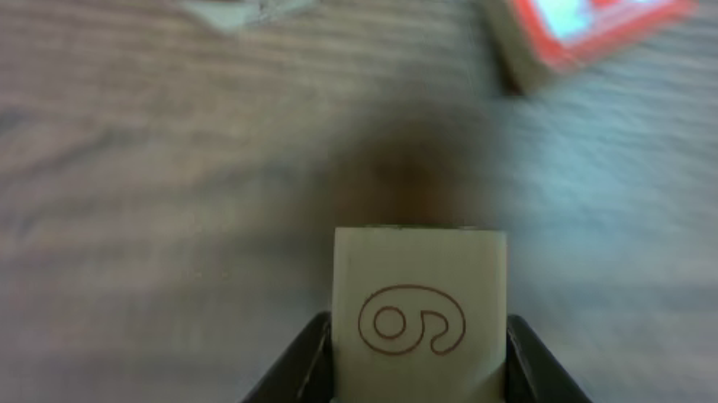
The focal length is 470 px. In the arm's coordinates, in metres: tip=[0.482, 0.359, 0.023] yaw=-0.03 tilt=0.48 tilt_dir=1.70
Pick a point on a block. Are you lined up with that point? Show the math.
Block: pixel (418, 325)
Where the gripper would land: (415, 341)
Gap right in the picture ≈ 0.002 m
Gap up in the picture ≈ 0.007 m
Picture right, in the arm's axes = (cos(yaw), sin(yaw)) = (cos(-0.03), sin(-0.03)) = (1.000, -0.030)
Picture up, in the arm's axes = (-sin(yaw), cos(yaw)) = (0.030, 1.000)
Move = gap right × picture right + gap up × picture up = 0.002 × (1.000, -0.030) + 0.007 × (0.030, 1.000) = (0.002, 0.007) m
Target = tip + move = (0.482, 0.359) + (0.002, 0.007) = (0.484, 0.366) m
Length of the move = √(0.002² + 0.007²) = 0.007 m
Lined up (within 0.02 m)? 0.007 < 0.02, so yes
